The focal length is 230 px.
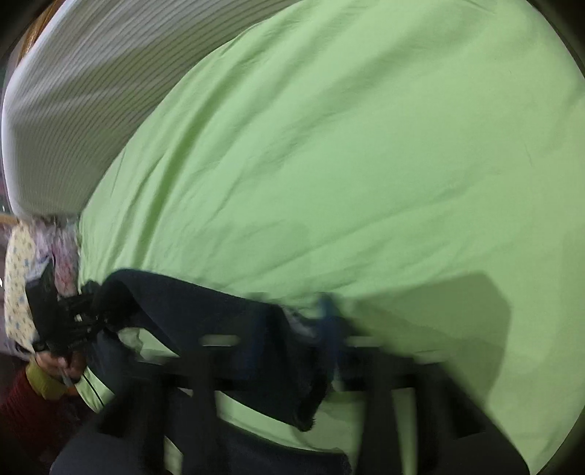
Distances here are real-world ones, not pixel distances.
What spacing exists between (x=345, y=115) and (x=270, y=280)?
5.52 inches

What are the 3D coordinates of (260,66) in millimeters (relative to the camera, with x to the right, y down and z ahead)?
(-29, -187, 182)

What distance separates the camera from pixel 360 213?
0.459 feet

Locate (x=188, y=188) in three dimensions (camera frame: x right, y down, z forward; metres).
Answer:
(-0.107, -0.058, 0.218)

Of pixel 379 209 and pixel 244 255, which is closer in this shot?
pixel 379 209

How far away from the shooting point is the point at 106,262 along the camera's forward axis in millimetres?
323

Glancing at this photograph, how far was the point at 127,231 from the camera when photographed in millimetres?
281

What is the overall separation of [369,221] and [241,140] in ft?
0.458

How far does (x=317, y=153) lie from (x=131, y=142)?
1.075 ft

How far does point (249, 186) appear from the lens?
18.2cm

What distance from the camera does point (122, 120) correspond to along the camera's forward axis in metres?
0.281

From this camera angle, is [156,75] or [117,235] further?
[117,235]

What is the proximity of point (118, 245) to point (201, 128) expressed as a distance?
24.9 cm

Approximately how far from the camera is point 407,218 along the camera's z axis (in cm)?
12.6

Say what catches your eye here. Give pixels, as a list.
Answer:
- striped grey cover (84,98)

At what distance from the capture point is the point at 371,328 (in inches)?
4.98

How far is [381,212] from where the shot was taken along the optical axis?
0.440 ft

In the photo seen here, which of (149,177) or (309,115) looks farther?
(149,177)
